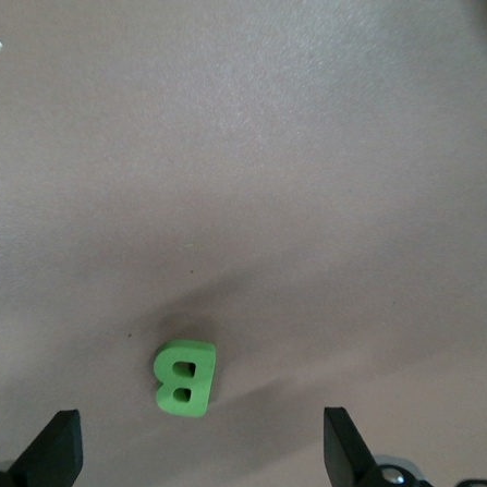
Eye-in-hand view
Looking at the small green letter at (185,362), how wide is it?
about 0.024 m
